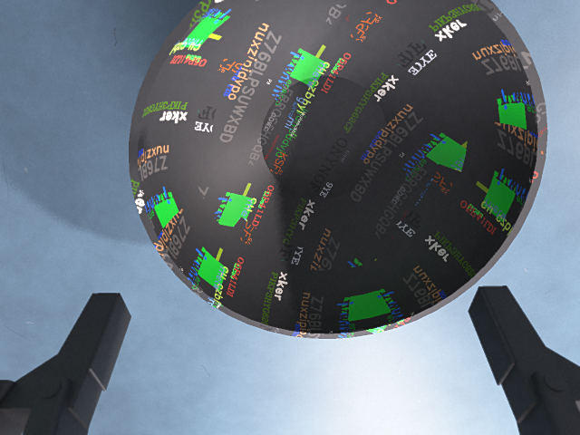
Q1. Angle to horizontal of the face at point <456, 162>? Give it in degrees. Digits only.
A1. 47

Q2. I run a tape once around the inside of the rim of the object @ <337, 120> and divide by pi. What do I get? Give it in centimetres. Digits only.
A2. 17.1

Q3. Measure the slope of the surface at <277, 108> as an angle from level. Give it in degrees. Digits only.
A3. 0

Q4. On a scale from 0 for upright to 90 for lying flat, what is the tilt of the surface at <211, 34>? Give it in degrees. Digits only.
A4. 24

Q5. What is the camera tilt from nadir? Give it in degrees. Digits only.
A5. 29

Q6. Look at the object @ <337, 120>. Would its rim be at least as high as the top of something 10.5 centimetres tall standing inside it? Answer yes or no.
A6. no

